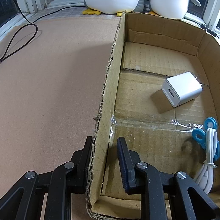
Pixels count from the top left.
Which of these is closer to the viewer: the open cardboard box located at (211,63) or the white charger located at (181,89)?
The white charger

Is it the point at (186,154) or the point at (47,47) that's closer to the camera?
The point at (186,154)

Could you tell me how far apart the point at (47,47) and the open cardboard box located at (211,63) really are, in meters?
0.313 metres

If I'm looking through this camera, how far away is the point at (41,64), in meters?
0.196 metres

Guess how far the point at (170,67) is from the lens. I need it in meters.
0.187 metres

